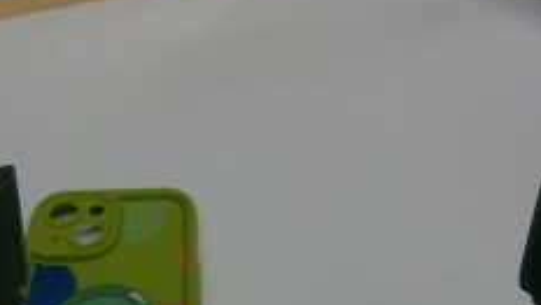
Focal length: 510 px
1. In this picture, how far from the camera is the surface at column 103, row 54 in centimeters? Round it. Leave out the unit.
35
2. Is it the case that the surface at column 481, row 161 is closer to the camera than the surface at column 472, row 268? Yes or no?
no
3. Relative to the surface at column 150, row 206, how far back does the surface at column 127, row 96 sit in centimeters? Round it. Leave out the unit.
8
4. Give the depth of the surface at column 311, row 52 relative to the camera. (in centimeters) Round it. Leave out the unit.
37
